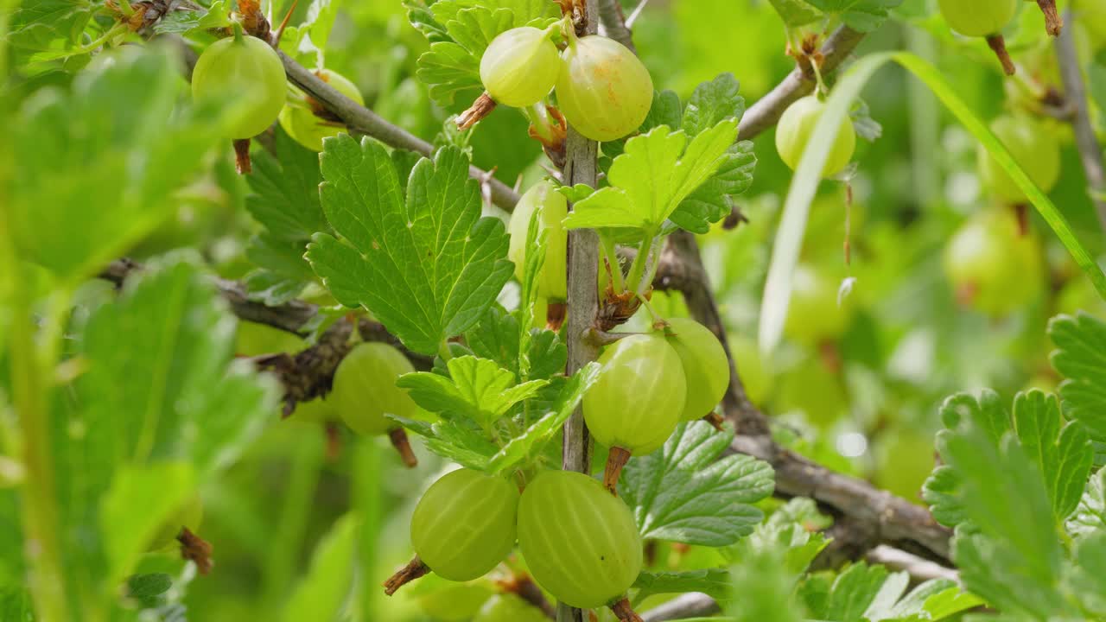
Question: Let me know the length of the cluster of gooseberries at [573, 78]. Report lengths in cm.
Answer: 2.4 cm

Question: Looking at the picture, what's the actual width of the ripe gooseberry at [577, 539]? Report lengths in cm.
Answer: 1.5 cm

